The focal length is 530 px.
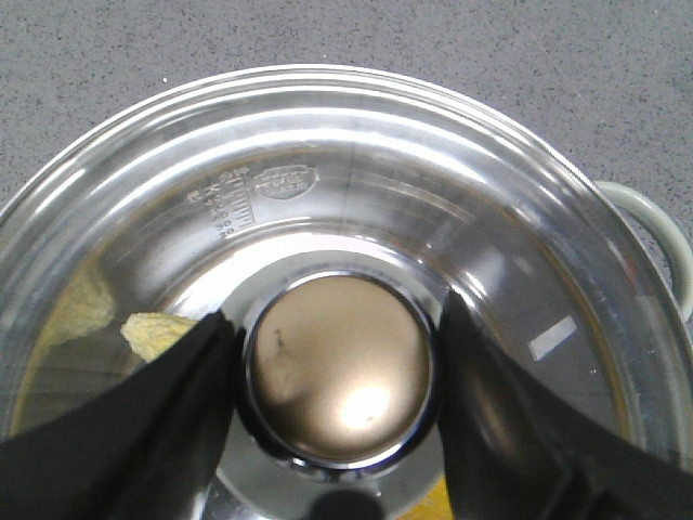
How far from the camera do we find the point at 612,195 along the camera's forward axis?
225 millimetres

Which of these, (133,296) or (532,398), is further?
(133,296)

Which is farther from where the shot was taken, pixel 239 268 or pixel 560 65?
pixel 560 65

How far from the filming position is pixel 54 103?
0.371 metres

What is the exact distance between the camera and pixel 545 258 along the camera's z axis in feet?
0.667

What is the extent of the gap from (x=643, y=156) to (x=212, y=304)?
31.8 cm

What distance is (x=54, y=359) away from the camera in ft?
0.640

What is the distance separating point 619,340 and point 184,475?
0.528 ft

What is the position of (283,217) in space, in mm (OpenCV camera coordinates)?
(-30, -9, 249)

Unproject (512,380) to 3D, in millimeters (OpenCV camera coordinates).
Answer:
(27, 24, 87)

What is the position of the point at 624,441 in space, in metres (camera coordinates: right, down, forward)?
(0.039, 0.029, 0.075)

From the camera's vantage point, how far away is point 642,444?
0.576 feet

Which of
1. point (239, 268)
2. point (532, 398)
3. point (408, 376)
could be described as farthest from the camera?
point (239, 268)

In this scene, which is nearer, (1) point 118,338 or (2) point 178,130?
(2) point 178,130

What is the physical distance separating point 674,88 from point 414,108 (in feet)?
1.017

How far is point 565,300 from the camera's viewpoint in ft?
0.666

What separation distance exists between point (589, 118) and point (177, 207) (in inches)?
12.30

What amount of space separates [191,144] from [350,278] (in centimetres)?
12.0

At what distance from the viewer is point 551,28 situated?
42.9 centimetres

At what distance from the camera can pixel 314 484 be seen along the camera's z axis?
0.344ft

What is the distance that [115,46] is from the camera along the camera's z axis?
0.397 metres

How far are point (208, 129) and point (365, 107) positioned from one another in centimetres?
6.2

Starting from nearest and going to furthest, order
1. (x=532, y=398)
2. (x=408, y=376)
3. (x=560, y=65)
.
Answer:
(x=532, y=398)
(x=408, y=376)
(x=560, y=65)
